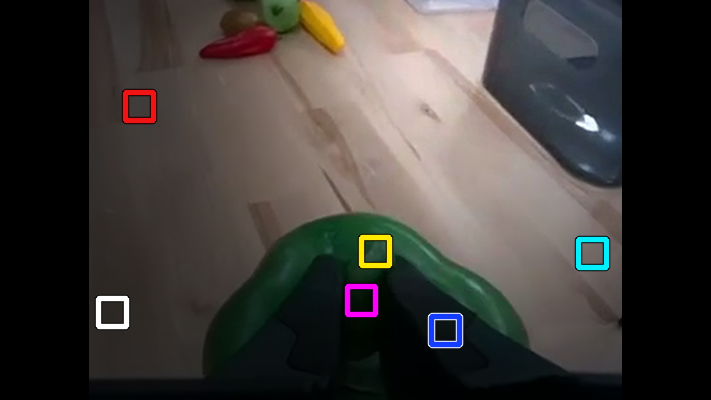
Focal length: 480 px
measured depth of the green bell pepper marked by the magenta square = 0.10 m
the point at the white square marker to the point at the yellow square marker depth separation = 0.06 m
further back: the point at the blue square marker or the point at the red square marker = the point at the red square marker
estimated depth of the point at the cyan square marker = 0.24 m
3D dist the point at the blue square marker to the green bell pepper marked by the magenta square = 0.03 m
